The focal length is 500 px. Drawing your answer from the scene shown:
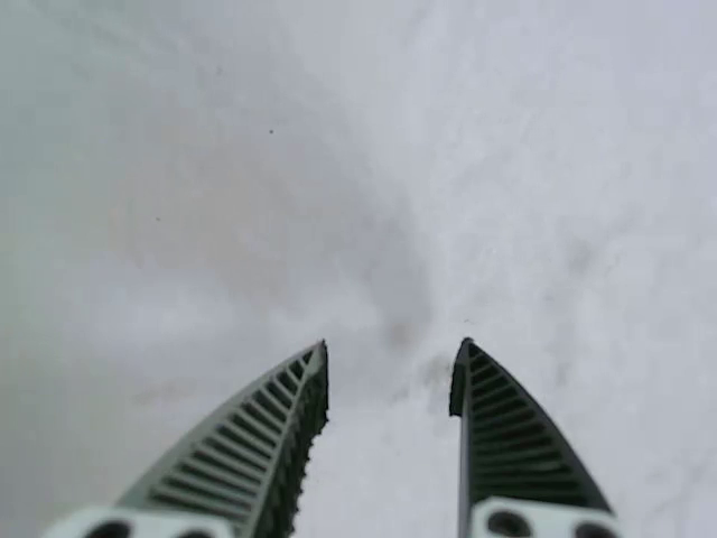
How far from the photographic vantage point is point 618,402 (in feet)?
0.455

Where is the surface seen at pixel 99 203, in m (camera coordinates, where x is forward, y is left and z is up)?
(0.129, 0.065, 0.017)

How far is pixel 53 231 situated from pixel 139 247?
2.2 centimetres

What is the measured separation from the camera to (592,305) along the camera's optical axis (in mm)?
133

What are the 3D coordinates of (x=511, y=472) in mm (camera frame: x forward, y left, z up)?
(82, -25, -33)

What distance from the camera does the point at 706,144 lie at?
126 mm

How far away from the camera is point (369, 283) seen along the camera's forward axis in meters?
0.132

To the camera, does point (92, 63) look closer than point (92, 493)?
Yes

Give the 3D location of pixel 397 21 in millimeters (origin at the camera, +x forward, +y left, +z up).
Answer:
(120, -9, 59)

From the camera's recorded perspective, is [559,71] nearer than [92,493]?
Yes

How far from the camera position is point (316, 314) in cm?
13.4

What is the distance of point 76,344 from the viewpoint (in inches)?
5.35

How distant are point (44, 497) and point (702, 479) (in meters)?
0.188

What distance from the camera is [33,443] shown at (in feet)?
0.464

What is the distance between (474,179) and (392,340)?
0.047m

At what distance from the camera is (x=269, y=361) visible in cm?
13.7

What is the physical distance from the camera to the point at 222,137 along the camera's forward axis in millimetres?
125

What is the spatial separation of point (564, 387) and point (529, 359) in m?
0.013

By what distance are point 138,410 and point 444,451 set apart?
8.5 centimetres

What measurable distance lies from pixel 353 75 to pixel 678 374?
0.382 feet
